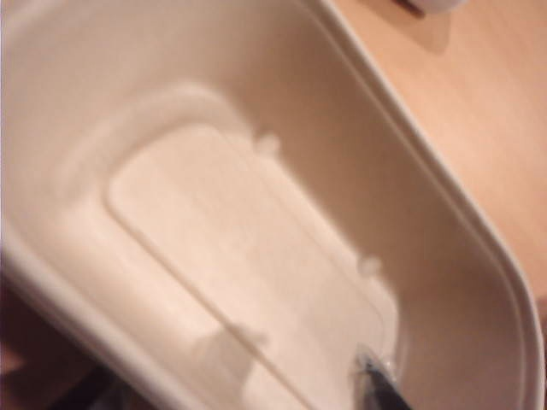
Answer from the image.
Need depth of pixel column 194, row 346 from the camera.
~122 mm.
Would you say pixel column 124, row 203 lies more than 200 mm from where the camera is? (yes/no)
No.
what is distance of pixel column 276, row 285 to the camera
~145 mm.
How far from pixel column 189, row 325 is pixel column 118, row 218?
~40 mm.
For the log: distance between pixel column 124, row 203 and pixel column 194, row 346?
~50 mm.
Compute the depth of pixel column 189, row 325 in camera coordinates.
~123 mm.
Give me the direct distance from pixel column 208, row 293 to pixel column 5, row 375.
~57 mm.
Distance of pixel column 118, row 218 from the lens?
~118 mm.
